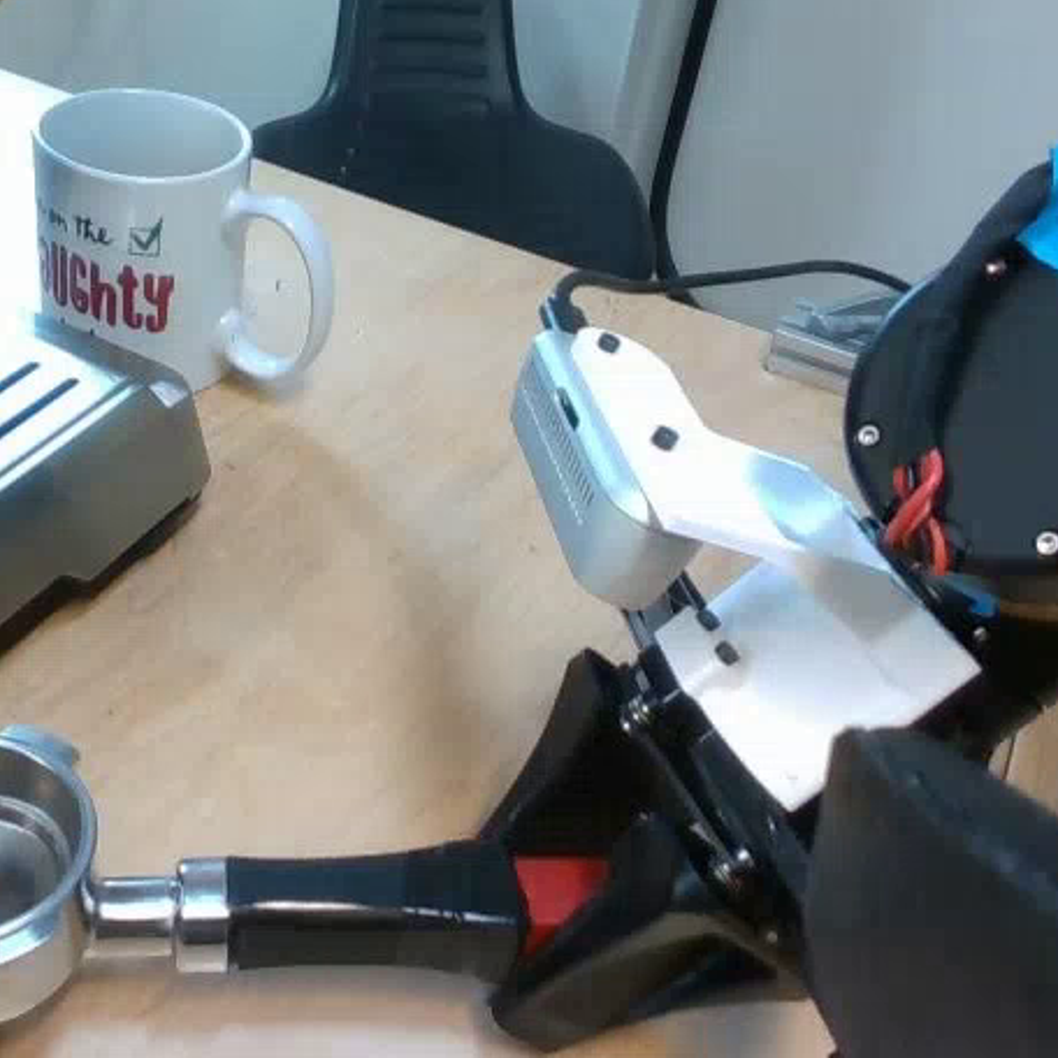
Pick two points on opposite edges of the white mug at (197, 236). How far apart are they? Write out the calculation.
Physical span ≈ 10.5 cm
Opposite edges: (40, 244), (318, 231)
Span in pixels = √((318 - 40)² + (244 - 231)²) = 278 px
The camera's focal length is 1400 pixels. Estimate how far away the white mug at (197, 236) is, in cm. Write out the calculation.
Depth = focal length × physical span / span in pixels = 1400 × 10.5 / 278 = 52.9 cm
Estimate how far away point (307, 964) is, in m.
0.333
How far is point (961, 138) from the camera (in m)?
1.314
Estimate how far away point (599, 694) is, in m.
0.342
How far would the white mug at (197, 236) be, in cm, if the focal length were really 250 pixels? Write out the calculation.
Depth = focal length × physical span / span in pixels = 250 × 10.5 / 278 = 9.4 cm
